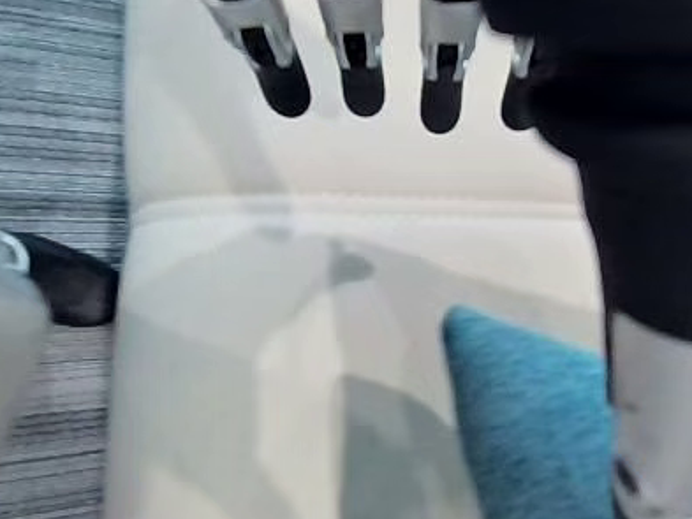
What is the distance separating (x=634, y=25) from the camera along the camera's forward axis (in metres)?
0.042

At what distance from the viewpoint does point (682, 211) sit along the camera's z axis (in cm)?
4.6

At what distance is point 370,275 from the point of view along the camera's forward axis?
21.9 cm

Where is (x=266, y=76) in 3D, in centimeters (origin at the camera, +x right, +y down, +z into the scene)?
(-2.1, -4.9, 14.7)

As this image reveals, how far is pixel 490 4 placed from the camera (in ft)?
0.176

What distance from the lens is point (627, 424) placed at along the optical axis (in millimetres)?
64

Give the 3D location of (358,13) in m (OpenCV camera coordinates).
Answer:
(0.003, -0.062, 0.134)

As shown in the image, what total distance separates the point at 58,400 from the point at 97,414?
0.133 ft

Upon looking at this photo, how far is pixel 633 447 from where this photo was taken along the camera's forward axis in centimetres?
6.5

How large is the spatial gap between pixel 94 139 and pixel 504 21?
66.4cm

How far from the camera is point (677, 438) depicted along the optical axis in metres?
0.059

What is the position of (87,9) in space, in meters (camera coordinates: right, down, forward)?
(-0.285, -0.282, 0.650)

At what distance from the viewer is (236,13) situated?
0.393 ft

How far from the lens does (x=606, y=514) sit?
0.086m
